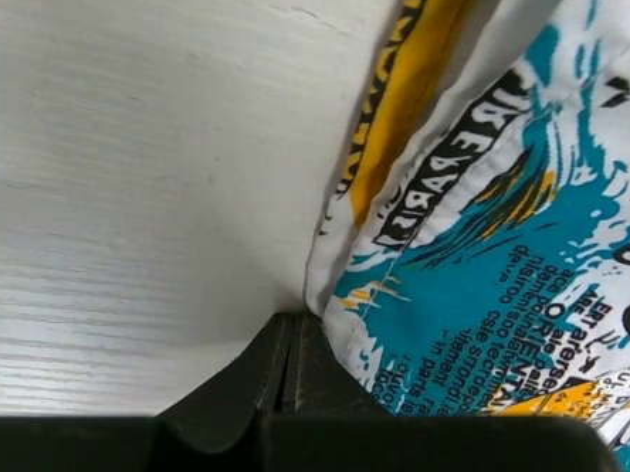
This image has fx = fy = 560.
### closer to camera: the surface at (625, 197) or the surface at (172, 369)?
surface at (625, 197)

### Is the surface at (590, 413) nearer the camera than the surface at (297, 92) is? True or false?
False

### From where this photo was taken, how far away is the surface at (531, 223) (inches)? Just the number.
4.2

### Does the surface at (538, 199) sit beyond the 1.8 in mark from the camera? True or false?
True

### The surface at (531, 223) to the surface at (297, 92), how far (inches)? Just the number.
2.0

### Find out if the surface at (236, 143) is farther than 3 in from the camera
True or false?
True

